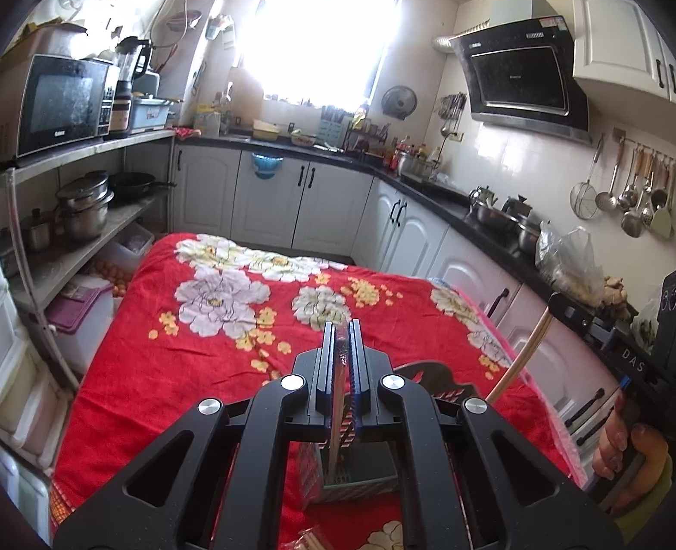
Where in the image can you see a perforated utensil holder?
(359, 481)

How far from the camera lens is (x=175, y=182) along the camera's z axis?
1.309 metres

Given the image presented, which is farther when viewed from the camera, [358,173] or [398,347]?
[358,173]

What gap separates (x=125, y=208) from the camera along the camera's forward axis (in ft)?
3.027

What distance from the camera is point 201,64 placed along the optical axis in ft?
4.165

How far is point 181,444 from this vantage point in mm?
54

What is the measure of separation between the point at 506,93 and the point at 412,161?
0.736 m

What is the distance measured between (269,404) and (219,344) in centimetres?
32.0

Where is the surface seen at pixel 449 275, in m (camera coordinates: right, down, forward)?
(0.390, 0.003, 0.878)

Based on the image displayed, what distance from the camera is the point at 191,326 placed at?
35.2 centimetres

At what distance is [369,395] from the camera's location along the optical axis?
0.079 meters

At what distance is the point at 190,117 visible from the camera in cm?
147.1

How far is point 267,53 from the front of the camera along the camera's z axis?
148.0 cm

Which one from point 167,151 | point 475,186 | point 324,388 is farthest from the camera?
point 475,186

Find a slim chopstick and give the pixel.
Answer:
[335,425]

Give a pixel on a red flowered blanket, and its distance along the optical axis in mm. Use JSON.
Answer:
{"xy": [200, 339], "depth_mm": 339}

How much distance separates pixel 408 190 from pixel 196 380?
1.129 m

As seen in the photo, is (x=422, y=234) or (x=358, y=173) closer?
(x=422, y=234)

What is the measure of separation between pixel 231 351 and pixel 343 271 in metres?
0.323

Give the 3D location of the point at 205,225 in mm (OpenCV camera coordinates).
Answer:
(-834, -306, 1512)
